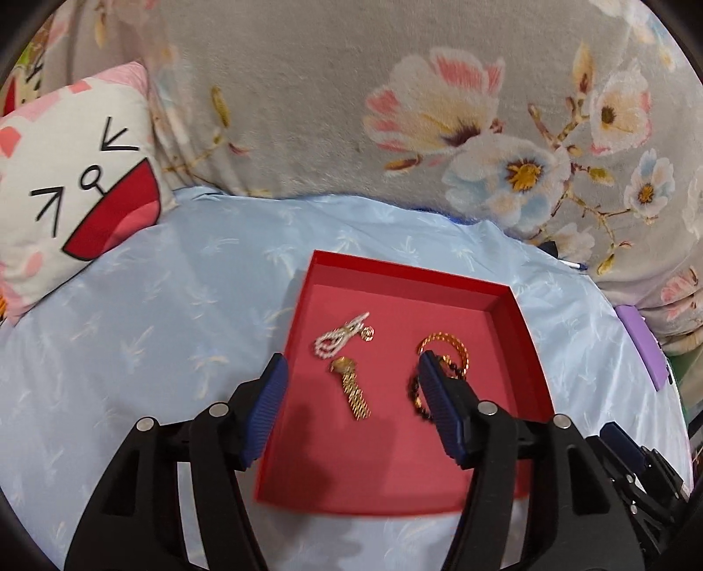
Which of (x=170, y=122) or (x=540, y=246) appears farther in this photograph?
(x=540, y=246)

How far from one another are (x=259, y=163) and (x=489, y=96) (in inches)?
14.04

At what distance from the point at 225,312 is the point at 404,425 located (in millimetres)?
204

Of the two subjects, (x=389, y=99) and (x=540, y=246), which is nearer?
(x=389, y=99)

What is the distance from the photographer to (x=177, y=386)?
191 millimetres

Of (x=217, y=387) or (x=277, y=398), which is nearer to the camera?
(x=277, y=398)

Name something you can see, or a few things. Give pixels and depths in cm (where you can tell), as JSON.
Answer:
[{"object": "gold watch-like chain", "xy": [353, 389]}, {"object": "red tray", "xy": [408, 274], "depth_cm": 29.5}, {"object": "floral grey blanket", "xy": [396, 110], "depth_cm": 30.4}, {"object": "cartoon-face pillow", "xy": [75, 185]}, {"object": "gold bangle", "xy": [444, 342]}, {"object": "dark bead bracelet", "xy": [415, 391]}]

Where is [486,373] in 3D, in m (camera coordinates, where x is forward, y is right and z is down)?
(0.256, 0.146, 0.096)

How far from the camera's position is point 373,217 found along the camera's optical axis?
1.326 ft

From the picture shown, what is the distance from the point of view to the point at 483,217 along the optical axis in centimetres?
42.2

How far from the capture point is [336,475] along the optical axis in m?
0.169

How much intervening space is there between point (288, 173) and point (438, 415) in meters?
0.409

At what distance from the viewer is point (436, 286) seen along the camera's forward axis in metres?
0.303

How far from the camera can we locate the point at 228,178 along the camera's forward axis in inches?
15.98

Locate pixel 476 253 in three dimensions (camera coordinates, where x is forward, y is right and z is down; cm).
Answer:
(37.0, 18.6, -4.7)

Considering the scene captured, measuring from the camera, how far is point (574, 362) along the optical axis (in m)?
0.278

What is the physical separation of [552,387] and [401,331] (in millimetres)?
213

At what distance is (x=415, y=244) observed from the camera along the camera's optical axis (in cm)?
36.3
